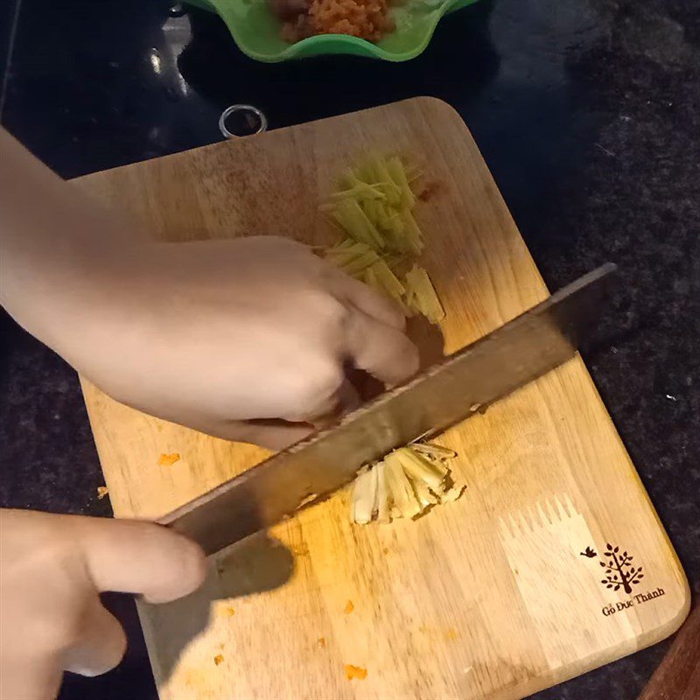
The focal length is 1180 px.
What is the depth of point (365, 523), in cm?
50.2
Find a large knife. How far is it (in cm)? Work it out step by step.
Position in the image: (398, 417)
Opposite edges: (192, 536), (612, 274)
Size in pixels = √((612 - 192)² + (536 - 274)²) = 495 px
Physical size ≈ 20.0 cm
Distance = focal length × physical size / size in pixels = 1180 × 20.0 / 495 = 47.7 cm
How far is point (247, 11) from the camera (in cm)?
62.2
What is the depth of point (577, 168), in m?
0.622
